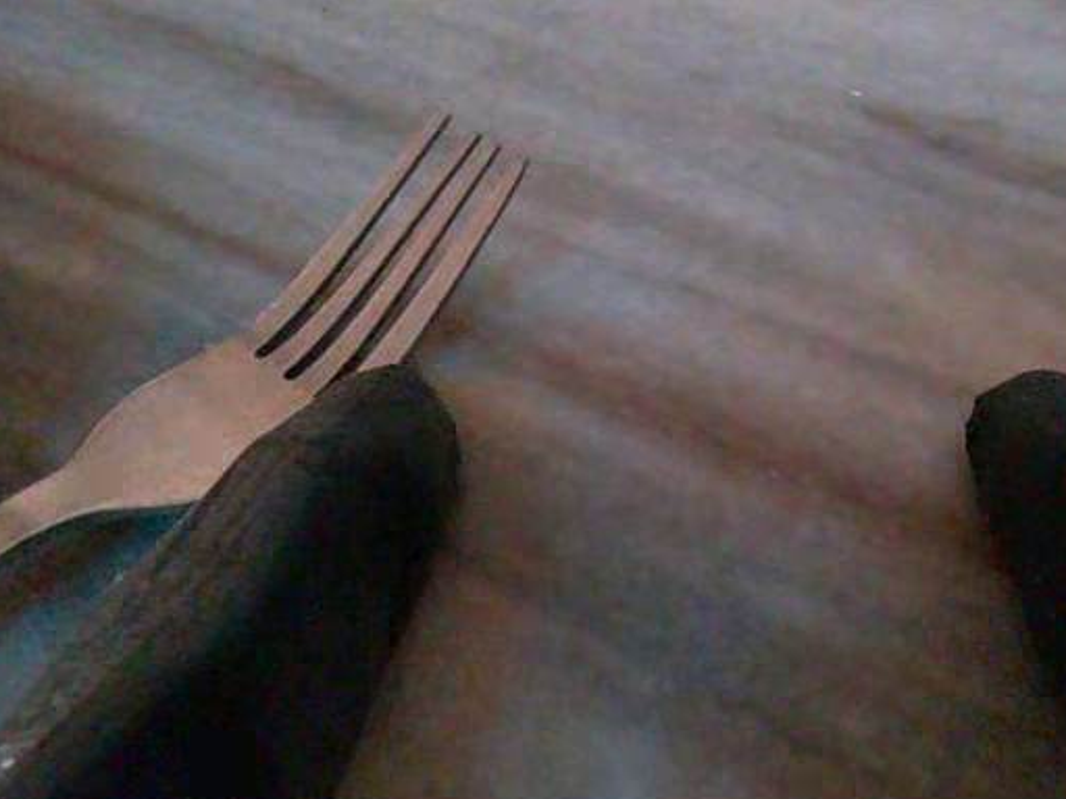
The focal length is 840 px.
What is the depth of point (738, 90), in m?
0.147
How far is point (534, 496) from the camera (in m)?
0.098
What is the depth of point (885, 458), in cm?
10.0
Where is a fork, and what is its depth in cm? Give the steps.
Pixel: (352, 313)
Edge pixels: (110, 511), (514, 154)
Apparent span = sqrt((514 - 110)^2 + (511 - 154)^2) = 539 px
Real span ≈ 7.4 cm
Depth = focal length * real span / apparent span = 840 * 7.4 / 539 = 11.5 cm
